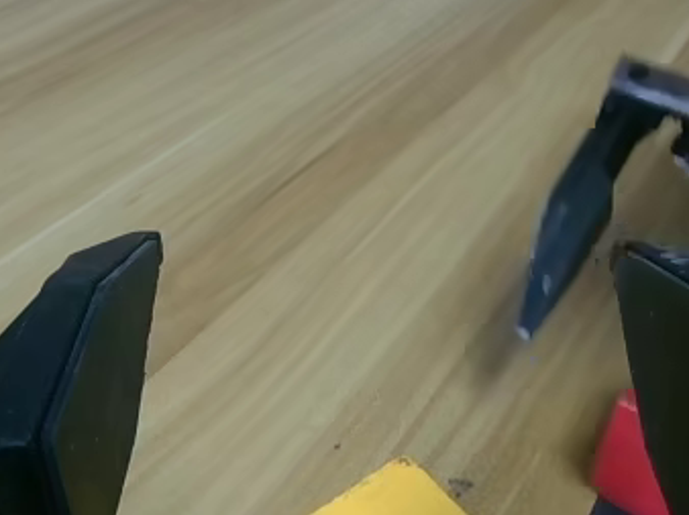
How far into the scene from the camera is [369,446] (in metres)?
0.26

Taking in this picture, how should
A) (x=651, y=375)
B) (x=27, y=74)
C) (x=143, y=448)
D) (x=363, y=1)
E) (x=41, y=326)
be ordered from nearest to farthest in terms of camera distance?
(x=41, y=326)
(x=651, y=375)
(x=143, y=448)
(x=27, y=74)
(x=363, y=1)

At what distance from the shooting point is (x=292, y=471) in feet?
0.81

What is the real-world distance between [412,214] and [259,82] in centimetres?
14.1

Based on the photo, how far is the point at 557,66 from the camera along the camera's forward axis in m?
0.47

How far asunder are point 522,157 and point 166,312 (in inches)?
7.42

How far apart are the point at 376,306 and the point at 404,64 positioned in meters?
0.20

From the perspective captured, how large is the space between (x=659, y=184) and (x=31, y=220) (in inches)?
11.03

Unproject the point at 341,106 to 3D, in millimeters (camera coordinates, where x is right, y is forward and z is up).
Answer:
(-2, 421, 79)

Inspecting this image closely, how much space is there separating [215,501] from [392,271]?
0.392ft

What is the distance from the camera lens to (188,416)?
26.2 centimetres

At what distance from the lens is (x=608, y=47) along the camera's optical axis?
48.8 cm

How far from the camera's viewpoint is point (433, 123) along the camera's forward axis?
0.41 m

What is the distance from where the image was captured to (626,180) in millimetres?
377

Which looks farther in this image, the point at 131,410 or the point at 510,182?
the point at 510,182

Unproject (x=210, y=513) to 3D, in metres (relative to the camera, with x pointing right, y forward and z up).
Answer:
(-0.039, 0.235, -0.074)

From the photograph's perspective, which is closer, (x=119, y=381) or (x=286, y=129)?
(x=119, y=381)

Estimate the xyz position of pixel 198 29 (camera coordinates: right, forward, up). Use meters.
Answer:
(-0.090, 0.492, 0.141)

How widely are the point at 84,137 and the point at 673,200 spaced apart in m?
0.28

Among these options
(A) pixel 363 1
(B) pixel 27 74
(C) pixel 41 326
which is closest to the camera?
(C) pixel 41 326

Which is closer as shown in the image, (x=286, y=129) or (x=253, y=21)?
(x=286, y=129)

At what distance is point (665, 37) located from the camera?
50.0 cm

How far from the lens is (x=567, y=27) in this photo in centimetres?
50.9
